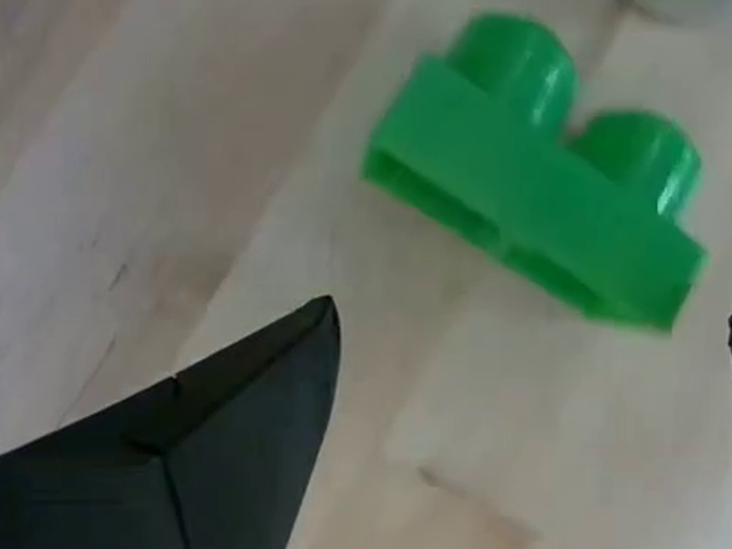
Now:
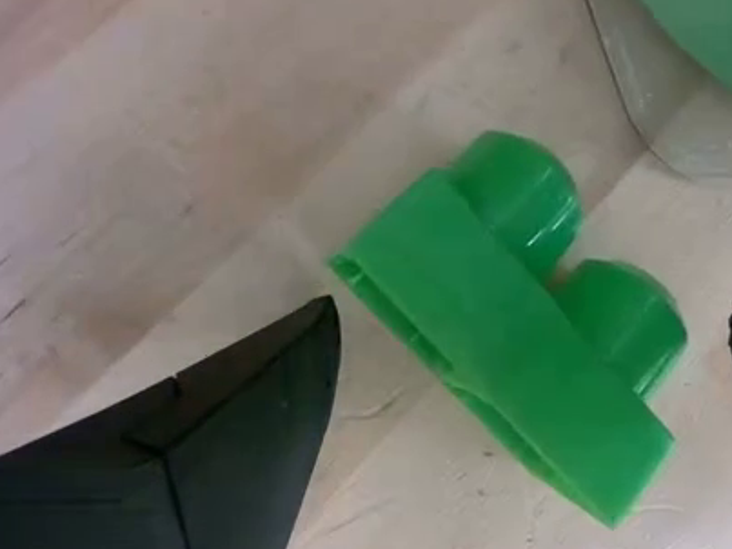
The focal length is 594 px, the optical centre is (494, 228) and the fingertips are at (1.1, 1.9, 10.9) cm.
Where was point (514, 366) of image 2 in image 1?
[553, 215]
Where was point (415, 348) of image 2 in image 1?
[460, 228]
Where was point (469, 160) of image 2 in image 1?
[464, 43]
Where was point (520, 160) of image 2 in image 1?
[512, 34]
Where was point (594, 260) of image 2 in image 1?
[603, 110]
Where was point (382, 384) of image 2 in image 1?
[440, 271]
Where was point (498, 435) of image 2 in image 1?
[553, 290]
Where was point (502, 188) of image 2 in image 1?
[500, 62]
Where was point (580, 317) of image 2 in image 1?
[600, 161]
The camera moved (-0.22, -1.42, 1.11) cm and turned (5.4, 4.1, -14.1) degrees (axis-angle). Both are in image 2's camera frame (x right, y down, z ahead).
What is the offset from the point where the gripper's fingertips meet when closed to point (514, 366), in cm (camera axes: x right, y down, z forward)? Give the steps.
Same point in image 1: (553, 215)
Lens distortion: small
Without the rotation = (553, 215) rotated by (-5.4, -4.1, 14.1) degrees = (505, 280)
Disparity in y = 280 - 366 = -86 px
Pixels from centre = 280 - 228 = 52 px
Depth = (focal length × move down - pixels from centre × move ahead) / disparity = (594 × (-1.42) - 52 × 1.11) / (-86) = (-843.48 - 57.72) / (-86) = -901.2 / (-86) = 10.5 cm
Right of the camera = (x - centre x) × depth / focal length = (514 - 494) × 10.5 / 594 = 0.4 cm
Down from the camera = (y - centre y) × depth / focal length = (366 - 228) × 10.5 / 594 = 2.4 cm
From the fingertips = (right, down, depth) - fingertips = (0.4, 2.4, 10.5) - (1.1, 1.9, 10.9) = (-0.7, 0.5, -0.4) cm
Between the fingers? yes
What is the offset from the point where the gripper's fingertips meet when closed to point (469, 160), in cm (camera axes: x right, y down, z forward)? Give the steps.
Same point in image 1: (464, 43)
Lens distortion: small
Without the rotation = (464, 43) rotated by (-5.4, -4.1, 14.1) degrees = (461, 95)
Disparity in y = 95 - 160 = -65 px
Pixels from centre = 95 - 228 = -133 px
Depth = (focal length × move down - pixels from centre × move ahead) / disparity = (594 × (-1.42) - (-133) × 1.11) / (-65) = (-843.48 - (-147.63)) / (-65) = -695.85 / (-65) = 10.7 cm
Right of the camera = (x - centre x) × depth / focal length = (469 - 494) × 10.7 / 594 = -0.5 cm
Down from the camera = (y - centre y) × depth / focal length = (160 - 228) × 10.7 / 594 = -1.2 cm
From the fingertips = (right, down, depth) - fingertips = (-0.5, -1.2, 10.7) - (1.1, 1.9, 10.9) = (-1.6, -3.1, -0.2) cm
Between the fingers? no
